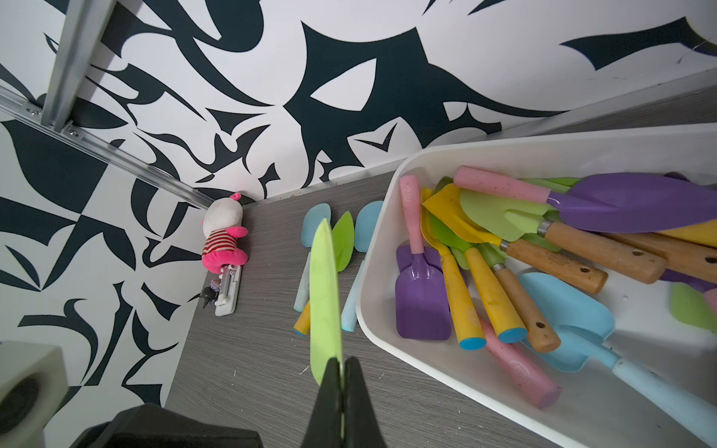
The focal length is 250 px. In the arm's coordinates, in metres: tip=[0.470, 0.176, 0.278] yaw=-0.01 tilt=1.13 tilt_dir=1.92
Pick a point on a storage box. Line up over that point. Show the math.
Storage box: pixel (601, 414)
Where the gripper would land: (469, 382)
Gap right in the picture ≈ 0.087 m
Gap up in the picture ≈ -0.021 m
Picture right, in the arm's axes = (cos(yaw), sin(yaw)) = (cos(-0.01), sin(-0.01)) = (1.000, -0.010)
Picture up, in the arm's axes = (-sin(yaw), cos(yaw)) = (0.010, 1.000)
Move = gap right × picture right + gap up × picture up = 0.087 × (1.000, -0.010) + (-0.021) × (0.010, 1.000) = (0.087, -0.022) m
New position = tip + move = (0.470, 0.176) + (0.087, -0.022) = (0.557, 0.154) m
Distance to move = √(0.087² + (-0.022)²) = 0.090 m
Lined up before moving (within 0.02 m)? 0.090 ≥ 0.02, so no
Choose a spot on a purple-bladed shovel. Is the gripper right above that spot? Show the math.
Purple-bladed shovel: pixel (424, 321)
Where the gripper would land: (469, 382)
Gap right in the picture ≈ -0.049 m
Gap up in the picture ≈ 0.063 m
Picture right, in the arm's axes = (cos(yaw), sin(yaw)) = (cos(-0.01), sin(-0.01)) = (1.000, -0.010)
Picture up, in the arm's axes = (-sin(yaw), cos(yaw)) = (0.010, 1.000)
Move = gap right × picture right + gap up × picture up = -0.049 × (1.000, -0.010) + 0.063 × (0.010, 1.000) = (-0.048, 0.063) m
New position = tip + move = (0.470, 0.176) + (-0.048, 0.063) = (0.422, 0.239) m
Distance to move = √((-0.048)² + 0.063²) = 0.079 m
Lined up (within 0.02 m)? 0.079 ≥ 0.02, so no
